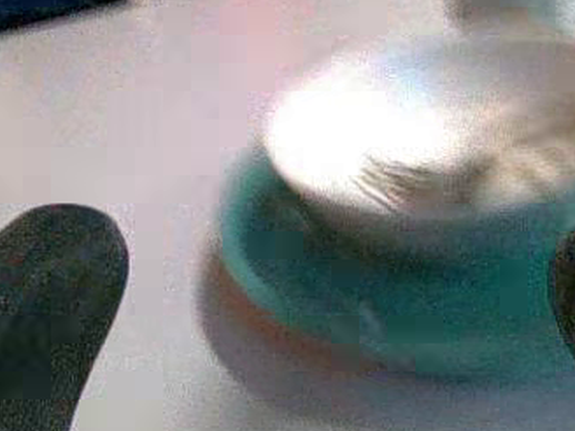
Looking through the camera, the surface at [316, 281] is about 29 centimetres away.
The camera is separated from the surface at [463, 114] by 34 centimetres.
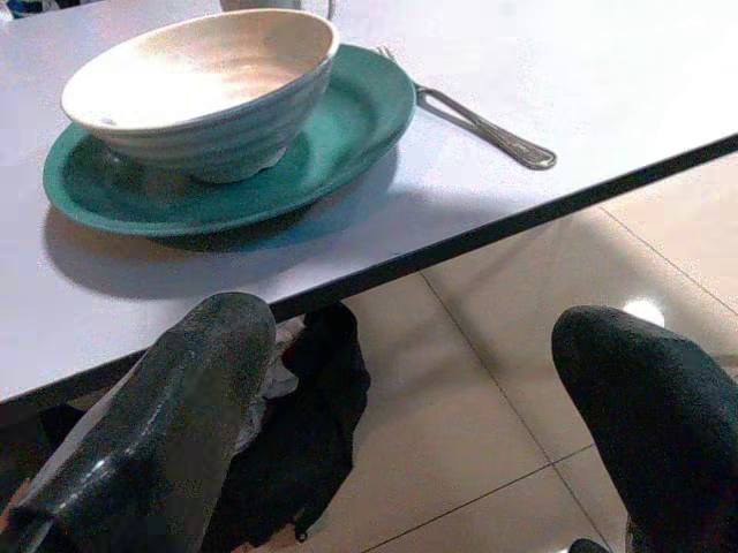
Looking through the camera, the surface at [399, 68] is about 30 centimetres away.
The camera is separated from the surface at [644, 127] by 27 centimetres.
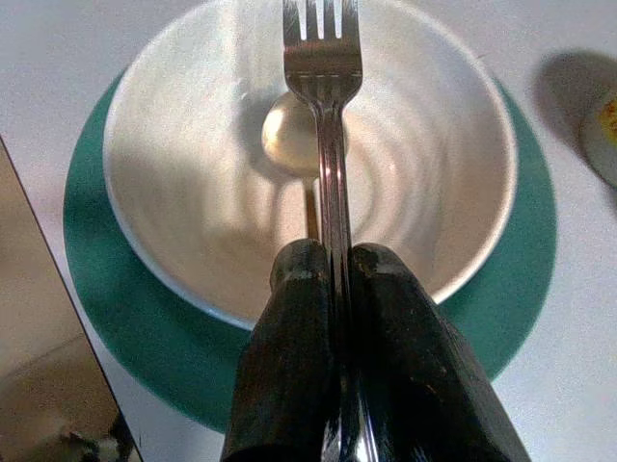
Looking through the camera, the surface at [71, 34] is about 22 centimetres away.
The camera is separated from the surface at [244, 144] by 18 centimetres.
